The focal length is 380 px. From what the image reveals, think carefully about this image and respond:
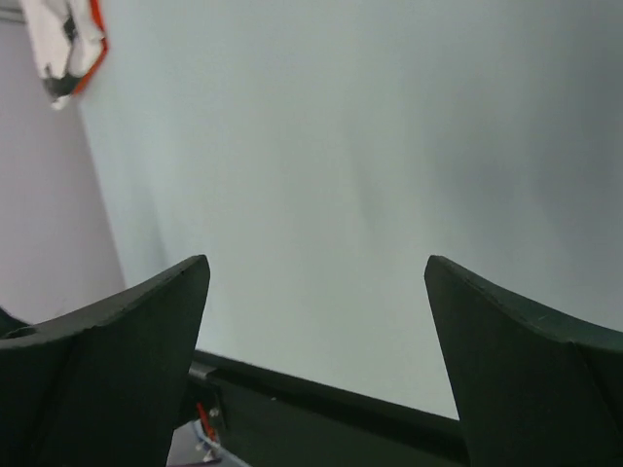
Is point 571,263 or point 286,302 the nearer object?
point 571,263

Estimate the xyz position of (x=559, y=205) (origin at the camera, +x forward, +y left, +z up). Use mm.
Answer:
(190, -123, 15)

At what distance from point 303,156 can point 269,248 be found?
0.327 feet

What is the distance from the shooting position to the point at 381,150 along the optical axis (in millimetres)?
256

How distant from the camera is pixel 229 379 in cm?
45.5

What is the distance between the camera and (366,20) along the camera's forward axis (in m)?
0.244

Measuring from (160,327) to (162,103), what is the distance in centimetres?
42.1

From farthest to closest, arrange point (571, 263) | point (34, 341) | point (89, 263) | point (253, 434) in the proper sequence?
point (89, 263)
point (253, 434)
point (571, 263)
point (34, 341)

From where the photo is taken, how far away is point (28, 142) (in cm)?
75.6

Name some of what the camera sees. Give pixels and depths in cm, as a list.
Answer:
- white t-shirt [54, 39]: 59.4 cm

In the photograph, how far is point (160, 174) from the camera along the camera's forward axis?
0.489m

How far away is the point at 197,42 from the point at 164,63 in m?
0.075

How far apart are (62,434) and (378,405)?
0.906ft

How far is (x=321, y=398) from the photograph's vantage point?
354mm

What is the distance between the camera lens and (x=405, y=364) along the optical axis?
27.9 centimetres

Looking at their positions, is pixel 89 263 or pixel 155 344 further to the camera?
pixel 89 263

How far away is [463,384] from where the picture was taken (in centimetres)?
10.8

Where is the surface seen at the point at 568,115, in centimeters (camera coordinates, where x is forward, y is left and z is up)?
(18.0, -12.1, 5.8)
